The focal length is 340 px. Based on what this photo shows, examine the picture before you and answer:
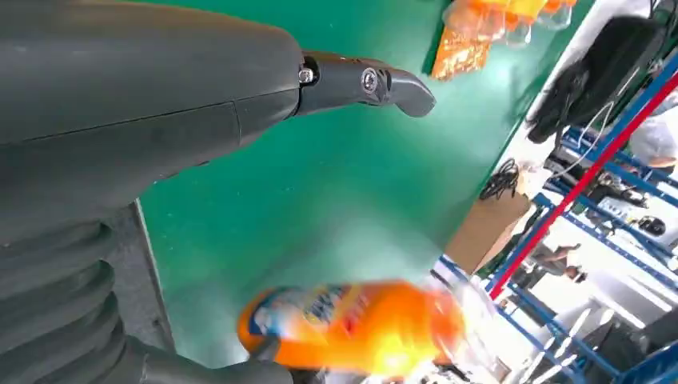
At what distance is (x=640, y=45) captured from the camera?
2.596 feet

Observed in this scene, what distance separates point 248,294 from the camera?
513mm

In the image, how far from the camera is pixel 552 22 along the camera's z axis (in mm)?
469

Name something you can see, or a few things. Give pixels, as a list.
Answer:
- held bottle (352, 323)

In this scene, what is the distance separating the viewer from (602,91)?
829 mm

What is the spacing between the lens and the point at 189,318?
1.470 feet
